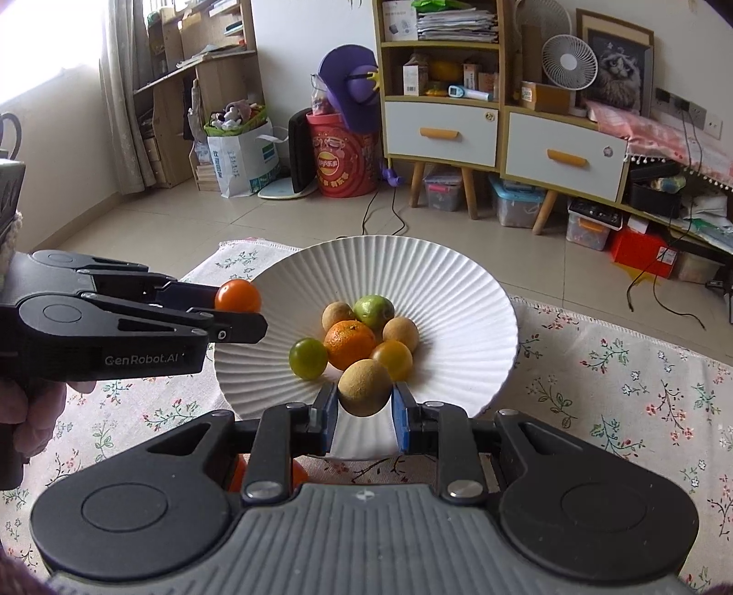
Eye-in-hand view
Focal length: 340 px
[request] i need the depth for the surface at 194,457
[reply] Its depth is about 0.063 m.
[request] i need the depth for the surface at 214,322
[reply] Its depth is about 0.154 m.
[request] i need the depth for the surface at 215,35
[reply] Its depth is about 1.285 m.
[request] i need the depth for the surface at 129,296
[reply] Its depth is about 0.169 m.
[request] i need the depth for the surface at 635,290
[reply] Its depth is about 0.751 m.
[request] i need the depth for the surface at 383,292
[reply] Its depth is about 0.282 m.
